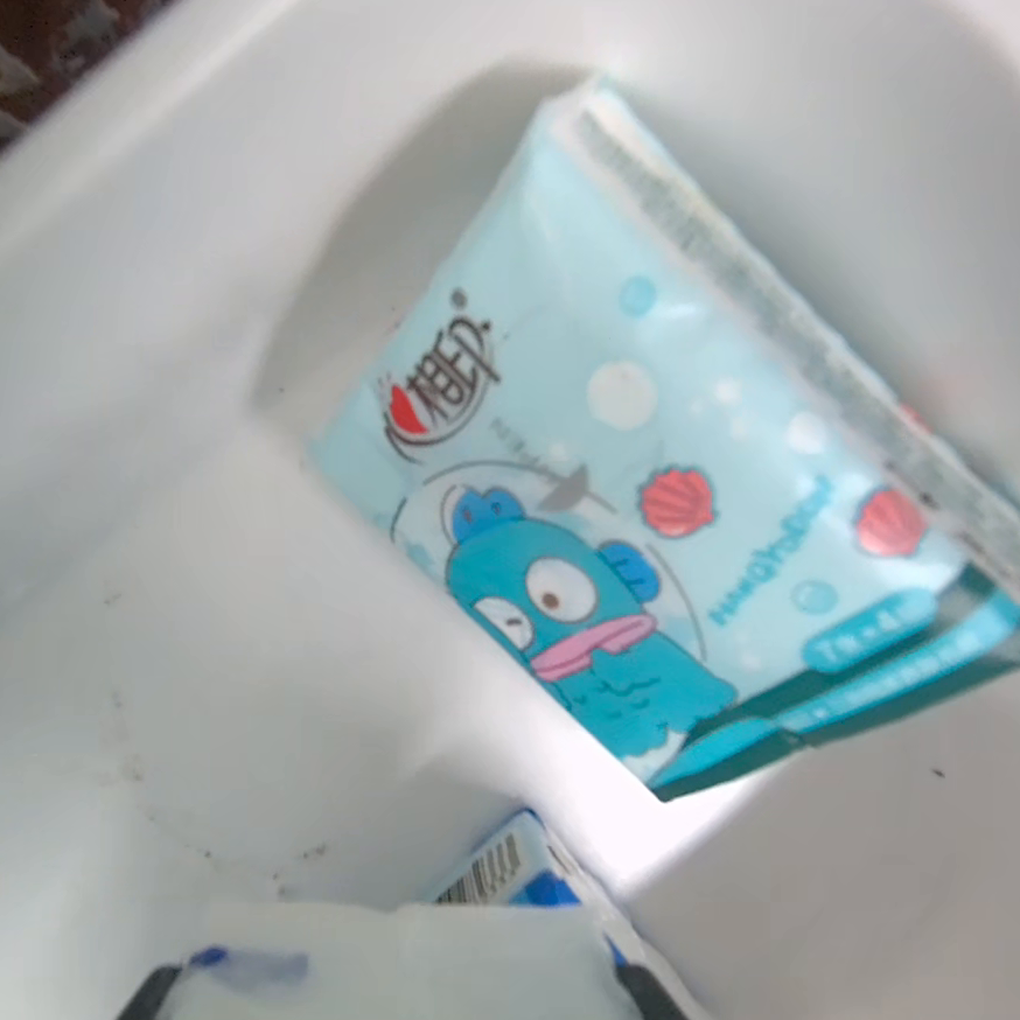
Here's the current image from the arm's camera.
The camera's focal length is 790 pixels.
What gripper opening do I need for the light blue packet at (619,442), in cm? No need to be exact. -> roughly 7 centimetres
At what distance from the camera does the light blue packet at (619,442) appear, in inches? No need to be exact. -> roughly 3 inches
